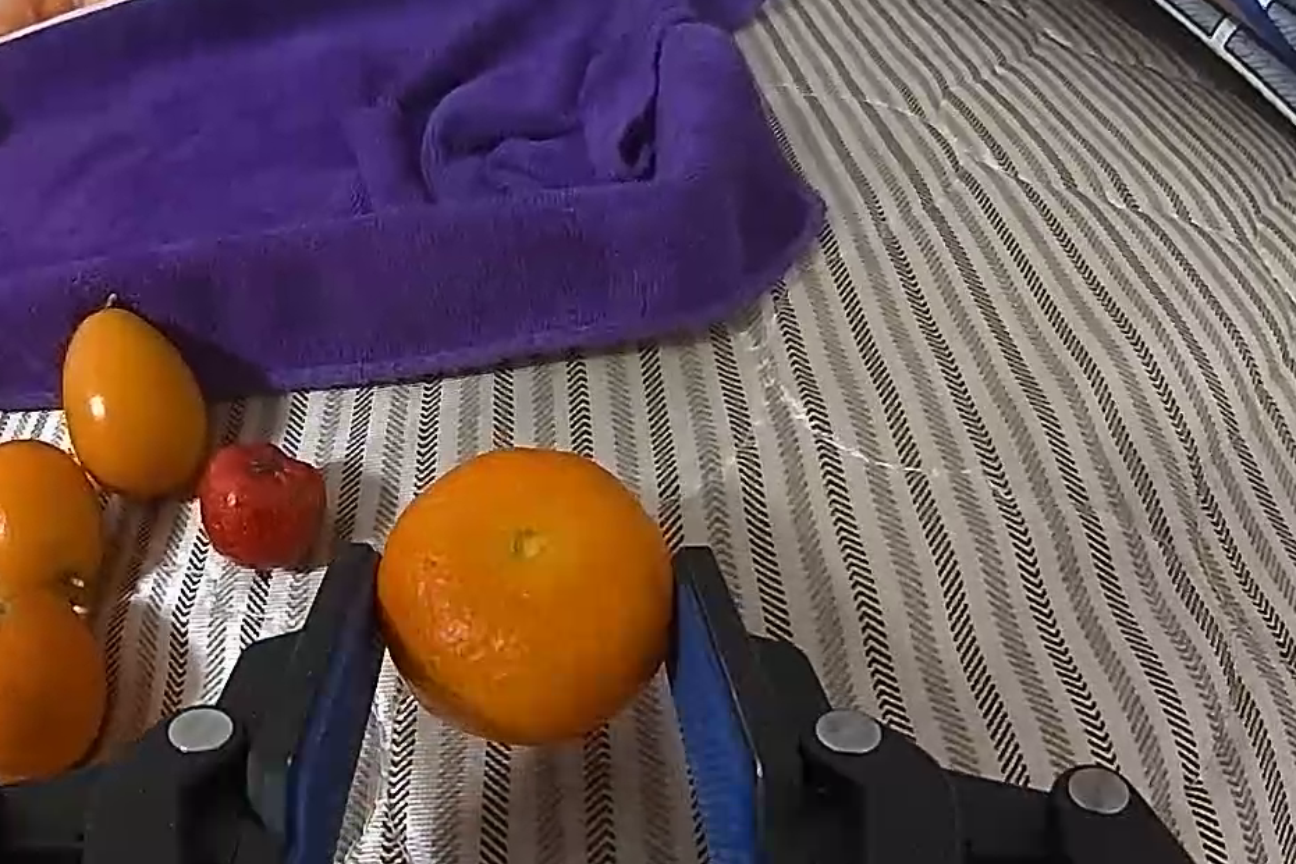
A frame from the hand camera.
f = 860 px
If this camera image were flipped horizontally once, which side of the small red fruit at (255, 494) would the oval orange fruit at (525, 575) be on: left or right?
Answer: left
Were this image turned on its side clockwise, would the oval orange fruit at (525, 575) be shown above or below the small red fruit at (255, 494)?
Answer: below
Would the small red fruit at (255, 494) take up less of the picture if it were relocated to the oval orange fruit at (525, 575)'s position?
Answer: no
